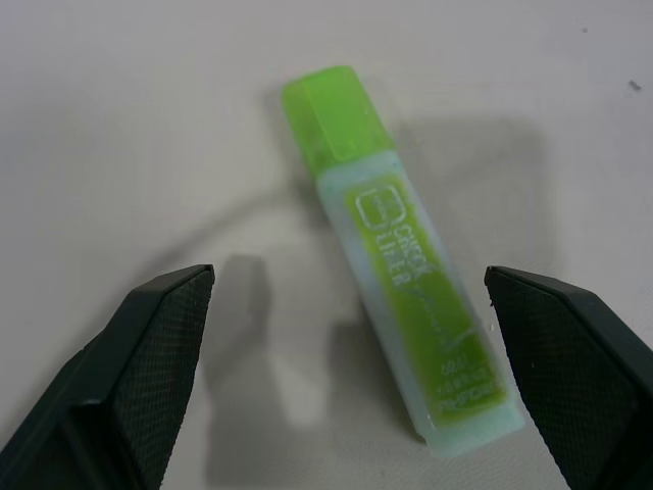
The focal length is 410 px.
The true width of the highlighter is 0.024 metres.
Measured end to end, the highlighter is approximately 0.106 metres.
